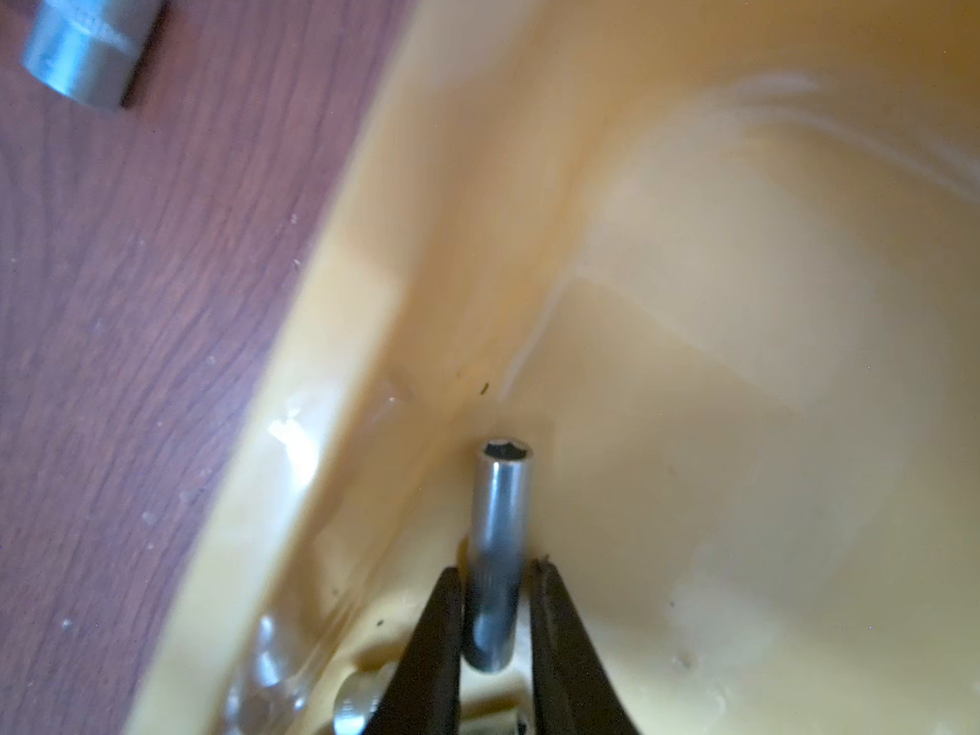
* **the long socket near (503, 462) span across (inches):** 0.5
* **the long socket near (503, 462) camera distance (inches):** 3.3
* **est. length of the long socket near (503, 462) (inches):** 1.9
